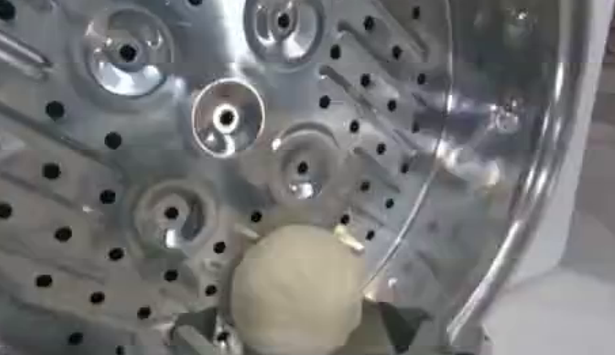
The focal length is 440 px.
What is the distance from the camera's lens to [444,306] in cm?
24.5

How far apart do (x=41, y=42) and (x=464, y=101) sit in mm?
216

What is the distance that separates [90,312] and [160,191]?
65 mm

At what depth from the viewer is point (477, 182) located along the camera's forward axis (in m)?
0.254

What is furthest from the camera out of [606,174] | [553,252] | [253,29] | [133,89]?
[606,174]

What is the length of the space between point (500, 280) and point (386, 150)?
93 mm

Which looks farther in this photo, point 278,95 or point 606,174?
point 606,174

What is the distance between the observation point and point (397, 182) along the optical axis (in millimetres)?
270

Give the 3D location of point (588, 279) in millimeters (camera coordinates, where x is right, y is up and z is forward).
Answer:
(417, -152, 668)

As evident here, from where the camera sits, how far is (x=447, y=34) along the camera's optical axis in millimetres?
260

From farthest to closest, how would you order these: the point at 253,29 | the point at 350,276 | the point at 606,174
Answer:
the point at 606,174
the point at 350,276
the point at 253,29

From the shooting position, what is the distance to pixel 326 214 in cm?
25.0

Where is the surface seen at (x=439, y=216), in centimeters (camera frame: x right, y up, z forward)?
(7.8, -2.4, 26.6)

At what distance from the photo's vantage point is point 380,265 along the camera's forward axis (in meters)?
0.278

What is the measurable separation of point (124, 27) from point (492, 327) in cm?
57.9

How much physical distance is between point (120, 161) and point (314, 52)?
10.5 cm

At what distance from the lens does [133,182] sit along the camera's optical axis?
190 millimetres

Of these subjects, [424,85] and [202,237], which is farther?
[424,85]

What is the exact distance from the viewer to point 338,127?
24.0cm

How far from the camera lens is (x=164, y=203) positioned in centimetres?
19.9

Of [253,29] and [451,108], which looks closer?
[253,29]

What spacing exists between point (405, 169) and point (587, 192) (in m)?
0.862

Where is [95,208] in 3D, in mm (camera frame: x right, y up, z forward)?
(-91, -13, 184)
